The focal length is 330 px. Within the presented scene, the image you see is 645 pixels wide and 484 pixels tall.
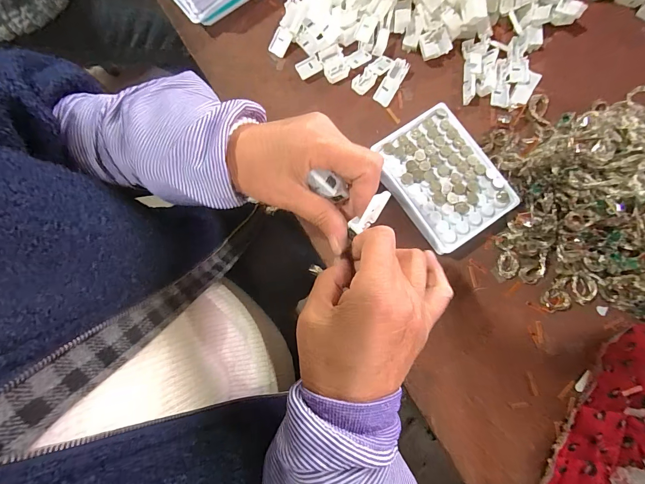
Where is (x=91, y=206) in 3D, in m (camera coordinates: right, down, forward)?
(-0.160, -0.025, 0.227)

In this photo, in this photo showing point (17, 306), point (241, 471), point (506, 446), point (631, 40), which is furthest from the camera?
point (631, 40)

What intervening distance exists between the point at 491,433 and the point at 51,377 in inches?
14.15

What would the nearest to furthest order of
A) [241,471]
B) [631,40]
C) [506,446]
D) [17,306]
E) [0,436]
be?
[0,436] < [17,306] < [241,471] < [506,446] < [631,40]

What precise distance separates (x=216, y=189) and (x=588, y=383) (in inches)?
15.44

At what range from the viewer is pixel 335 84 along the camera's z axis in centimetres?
37.9

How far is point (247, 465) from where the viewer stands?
22.3 cm

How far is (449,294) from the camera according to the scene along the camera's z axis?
0.801ft

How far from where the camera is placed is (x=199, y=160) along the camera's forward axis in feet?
0.771

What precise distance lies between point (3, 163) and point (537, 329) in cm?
45.7

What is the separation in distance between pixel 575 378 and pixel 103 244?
43.6 cm

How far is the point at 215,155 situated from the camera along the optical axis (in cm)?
23.4

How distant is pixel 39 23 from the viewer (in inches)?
23.67

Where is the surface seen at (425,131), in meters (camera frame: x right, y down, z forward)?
(0.105, -0.113, 0.333)

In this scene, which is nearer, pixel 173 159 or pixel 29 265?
pixel 29 265

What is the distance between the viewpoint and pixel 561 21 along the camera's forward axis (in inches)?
14.95

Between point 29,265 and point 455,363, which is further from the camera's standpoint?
point 455,363

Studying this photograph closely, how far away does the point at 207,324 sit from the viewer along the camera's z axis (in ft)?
1.007

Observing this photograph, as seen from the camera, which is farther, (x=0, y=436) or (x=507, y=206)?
(x=507, y=206)

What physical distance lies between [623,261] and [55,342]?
447 millimetres

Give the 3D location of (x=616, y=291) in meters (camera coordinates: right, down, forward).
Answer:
(0.288, 0.049, 0.318)

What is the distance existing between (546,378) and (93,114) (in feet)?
1.578

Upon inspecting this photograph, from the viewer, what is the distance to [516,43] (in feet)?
1.251
